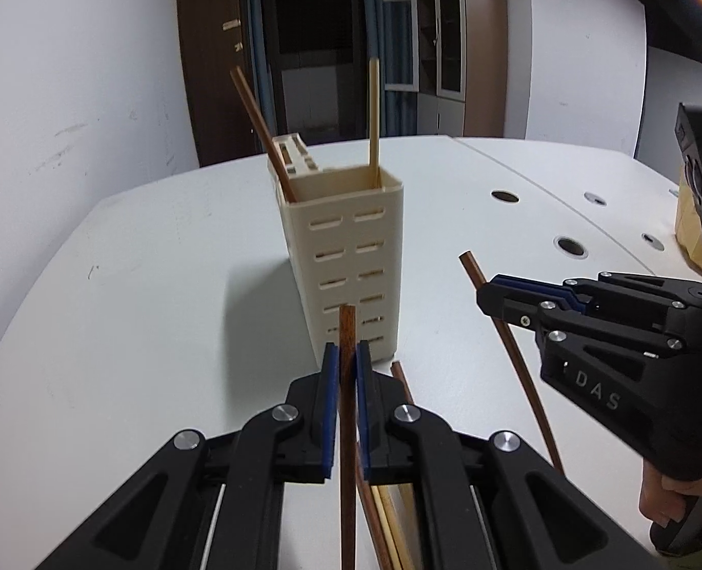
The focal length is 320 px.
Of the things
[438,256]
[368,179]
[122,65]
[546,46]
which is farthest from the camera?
[546,46]

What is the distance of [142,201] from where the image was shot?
674 mm

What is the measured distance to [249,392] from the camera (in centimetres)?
26.6

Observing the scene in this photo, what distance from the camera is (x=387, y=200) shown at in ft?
0.620

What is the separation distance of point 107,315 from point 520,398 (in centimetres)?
51.0

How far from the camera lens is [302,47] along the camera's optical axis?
257.6cm

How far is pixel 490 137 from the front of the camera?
2138 millimetres

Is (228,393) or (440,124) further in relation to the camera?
(440,124)

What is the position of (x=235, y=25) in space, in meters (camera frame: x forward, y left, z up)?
(1.466, 0.772, 1.724)

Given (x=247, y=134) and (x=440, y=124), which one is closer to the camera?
(x=247, y=134)

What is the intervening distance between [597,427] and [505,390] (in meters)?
0.105

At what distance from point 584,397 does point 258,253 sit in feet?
1.412

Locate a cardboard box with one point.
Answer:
(688, 226)

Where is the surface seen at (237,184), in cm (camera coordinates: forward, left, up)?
(67.9, 26.6, 23.4)

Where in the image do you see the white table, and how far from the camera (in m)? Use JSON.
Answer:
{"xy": [99, 343], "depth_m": 0.307}

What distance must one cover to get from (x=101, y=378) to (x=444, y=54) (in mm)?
2756

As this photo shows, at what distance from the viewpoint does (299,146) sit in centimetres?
29.1

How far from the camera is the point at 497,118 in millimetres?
2040

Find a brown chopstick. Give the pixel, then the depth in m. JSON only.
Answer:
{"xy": [348, 446], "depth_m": 0.113}

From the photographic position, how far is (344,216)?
18.7 centimetres

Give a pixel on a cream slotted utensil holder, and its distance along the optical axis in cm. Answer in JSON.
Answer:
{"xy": [345, 252], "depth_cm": 20.3}
